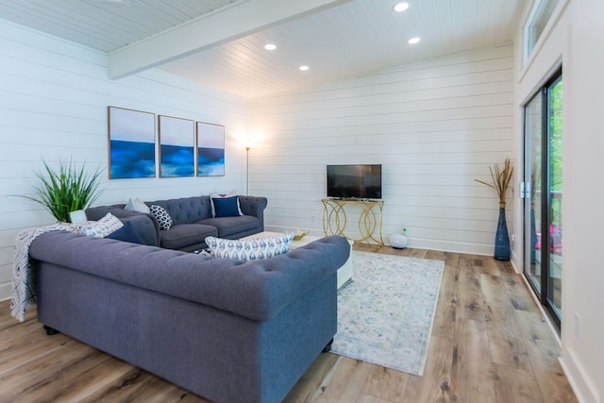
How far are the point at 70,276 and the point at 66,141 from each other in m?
2.22

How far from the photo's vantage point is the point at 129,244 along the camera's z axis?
201 centimetres

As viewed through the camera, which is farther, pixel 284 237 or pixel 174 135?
pixel 174 135

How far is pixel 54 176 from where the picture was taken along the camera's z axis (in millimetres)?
3576

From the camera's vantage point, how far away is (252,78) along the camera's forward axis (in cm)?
543

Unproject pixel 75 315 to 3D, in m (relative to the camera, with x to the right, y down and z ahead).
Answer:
(-1.52, 0.77, 2.22)

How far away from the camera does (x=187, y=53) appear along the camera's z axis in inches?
135

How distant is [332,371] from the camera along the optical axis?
81.4 inches

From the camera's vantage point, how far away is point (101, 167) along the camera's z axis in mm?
4113

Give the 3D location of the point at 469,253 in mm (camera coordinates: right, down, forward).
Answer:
(2491, 772, 4910)

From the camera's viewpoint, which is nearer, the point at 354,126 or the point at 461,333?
the point at 461,333

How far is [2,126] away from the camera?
10.5 feet

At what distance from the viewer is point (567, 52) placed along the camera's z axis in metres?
2.06

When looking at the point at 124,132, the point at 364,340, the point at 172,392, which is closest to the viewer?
the point at 172,392

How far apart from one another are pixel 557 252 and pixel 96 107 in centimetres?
499

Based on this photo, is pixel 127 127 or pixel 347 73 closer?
pixel 127 127

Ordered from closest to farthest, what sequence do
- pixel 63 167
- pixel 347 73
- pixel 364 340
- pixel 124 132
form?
pixel 364 340
pixel 63 167
pixel 124 132
pixel 347 73

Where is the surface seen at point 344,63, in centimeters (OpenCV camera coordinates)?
(65, -209, 500)

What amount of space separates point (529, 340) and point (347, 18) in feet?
11.4

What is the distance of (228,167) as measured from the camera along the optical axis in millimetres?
6207

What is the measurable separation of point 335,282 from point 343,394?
0.67 meters

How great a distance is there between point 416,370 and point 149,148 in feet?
14.1

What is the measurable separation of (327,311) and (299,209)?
4.18m
